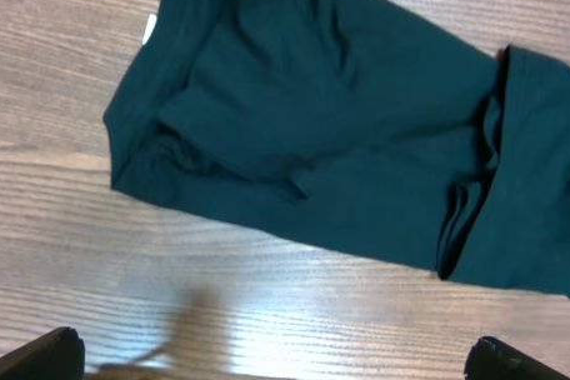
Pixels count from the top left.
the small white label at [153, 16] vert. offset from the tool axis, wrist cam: up 7 centimeters
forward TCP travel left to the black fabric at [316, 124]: 30 centimeters
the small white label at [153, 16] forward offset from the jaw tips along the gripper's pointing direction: 31 centimeters
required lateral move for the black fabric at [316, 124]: right
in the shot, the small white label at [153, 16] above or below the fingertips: above
